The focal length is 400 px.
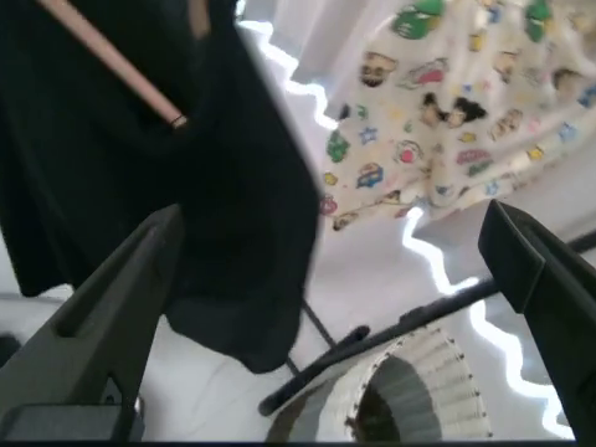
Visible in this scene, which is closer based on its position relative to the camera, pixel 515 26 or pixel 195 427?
pixel 515 26

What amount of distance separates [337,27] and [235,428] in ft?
4.376

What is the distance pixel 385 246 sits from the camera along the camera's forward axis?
1.441m

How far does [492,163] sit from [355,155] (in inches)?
8.56

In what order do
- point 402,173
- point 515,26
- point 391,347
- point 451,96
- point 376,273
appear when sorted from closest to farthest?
1. point 515,26
2. point 451,96
3. point 402,173
4. point 391,347
5. point 376,273

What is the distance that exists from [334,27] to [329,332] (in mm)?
1063

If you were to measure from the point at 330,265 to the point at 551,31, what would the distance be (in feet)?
3.249

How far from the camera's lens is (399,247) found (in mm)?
1462

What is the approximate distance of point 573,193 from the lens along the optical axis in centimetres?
107.1

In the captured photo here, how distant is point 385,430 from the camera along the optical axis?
1.008m

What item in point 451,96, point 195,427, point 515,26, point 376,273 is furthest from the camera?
point 376,273

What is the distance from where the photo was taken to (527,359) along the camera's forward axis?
1425 mm

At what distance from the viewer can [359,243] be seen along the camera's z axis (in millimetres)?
1407

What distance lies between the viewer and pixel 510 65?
442 mm

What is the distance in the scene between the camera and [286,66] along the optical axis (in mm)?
1658

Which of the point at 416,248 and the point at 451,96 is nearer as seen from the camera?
the point at 451,96

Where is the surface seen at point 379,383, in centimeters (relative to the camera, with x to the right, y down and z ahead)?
(20.2, 39.9, 99.8)

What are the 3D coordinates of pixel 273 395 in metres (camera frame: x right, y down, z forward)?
(-0.066, 0.460, 1.072)

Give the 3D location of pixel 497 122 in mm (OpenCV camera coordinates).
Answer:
(258, -132, 515)

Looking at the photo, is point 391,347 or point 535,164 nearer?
point 535,164

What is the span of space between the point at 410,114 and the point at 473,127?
83 millimetres

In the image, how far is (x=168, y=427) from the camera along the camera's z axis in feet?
3.150

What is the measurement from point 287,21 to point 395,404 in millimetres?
1429
